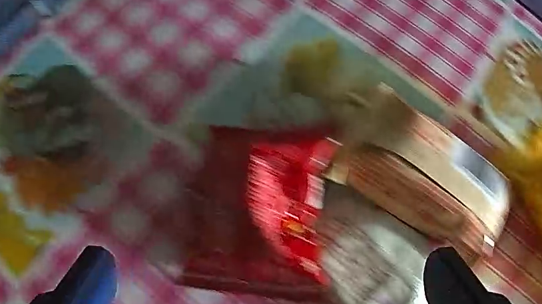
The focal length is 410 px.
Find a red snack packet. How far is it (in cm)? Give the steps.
Position in the image: (256, 187)
Edge pixels: (252, 293), (261, 131)
Size in pixels = √((261 - 252)² + (293 - 131)²) = 162 px
Actual size ≈ 7.3 cm
Depth = focal length × actual size / size in pixels = 410 × 7.3 / 162 = 18.5 cm
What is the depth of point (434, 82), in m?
0.241
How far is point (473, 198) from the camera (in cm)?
17.3
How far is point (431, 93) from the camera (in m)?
0.237
